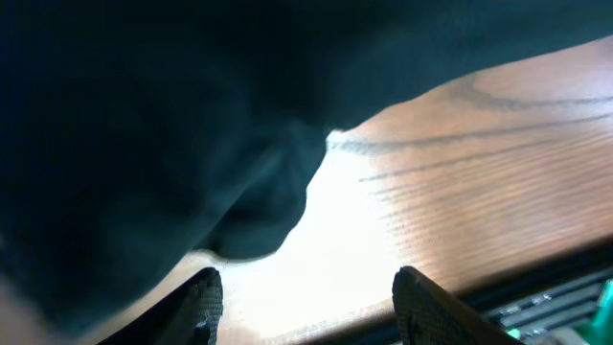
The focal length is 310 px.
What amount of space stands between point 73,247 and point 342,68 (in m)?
0.13

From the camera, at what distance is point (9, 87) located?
10.2 centimetres

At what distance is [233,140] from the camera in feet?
0.42

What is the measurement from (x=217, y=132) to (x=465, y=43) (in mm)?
115

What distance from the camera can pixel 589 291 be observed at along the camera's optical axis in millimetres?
236

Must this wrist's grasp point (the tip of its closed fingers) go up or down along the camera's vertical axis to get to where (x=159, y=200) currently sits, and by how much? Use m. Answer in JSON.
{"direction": "up", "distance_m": 0.022}

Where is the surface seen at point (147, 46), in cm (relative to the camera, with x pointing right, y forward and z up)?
(-5.6, 10.7, 4.4)

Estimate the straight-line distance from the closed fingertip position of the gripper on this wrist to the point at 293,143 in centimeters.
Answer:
6.3

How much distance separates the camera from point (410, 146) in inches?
6.47

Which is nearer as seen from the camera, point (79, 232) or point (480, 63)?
point (79, 232)

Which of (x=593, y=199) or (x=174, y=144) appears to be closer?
(x=174, y=144)

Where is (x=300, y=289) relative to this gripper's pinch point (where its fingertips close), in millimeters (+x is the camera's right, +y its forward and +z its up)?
(-4, 97, -39)

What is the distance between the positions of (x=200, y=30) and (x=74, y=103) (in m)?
0.05

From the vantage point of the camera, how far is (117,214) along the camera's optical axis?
0.408 ft

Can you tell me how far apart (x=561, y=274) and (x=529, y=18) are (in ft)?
0.64

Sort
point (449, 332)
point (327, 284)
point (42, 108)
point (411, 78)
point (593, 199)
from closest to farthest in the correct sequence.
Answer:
1. point (449, 332)
2. point (42, 108)
3. point (411, 78)
4. point (327, 284)
5. point (593, 199)

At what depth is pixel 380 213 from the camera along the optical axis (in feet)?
0.59

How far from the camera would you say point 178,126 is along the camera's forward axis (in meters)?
0.12

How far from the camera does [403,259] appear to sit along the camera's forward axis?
0.20 m

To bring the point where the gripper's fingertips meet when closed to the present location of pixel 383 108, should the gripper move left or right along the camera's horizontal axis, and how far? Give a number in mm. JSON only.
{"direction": "right", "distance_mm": 37}

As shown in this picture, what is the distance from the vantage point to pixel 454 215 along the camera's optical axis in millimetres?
194

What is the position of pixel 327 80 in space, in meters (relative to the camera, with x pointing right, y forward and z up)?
(0.008, 0.129, 0.038)

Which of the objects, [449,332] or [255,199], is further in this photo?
[255,199]

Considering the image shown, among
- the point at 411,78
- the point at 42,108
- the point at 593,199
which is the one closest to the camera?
the point at 42,108

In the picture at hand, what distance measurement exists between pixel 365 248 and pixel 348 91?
0.328ft

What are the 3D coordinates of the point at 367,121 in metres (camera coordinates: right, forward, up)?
(0.029, 0.153, 0.025)

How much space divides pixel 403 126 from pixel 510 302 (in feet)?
0.55
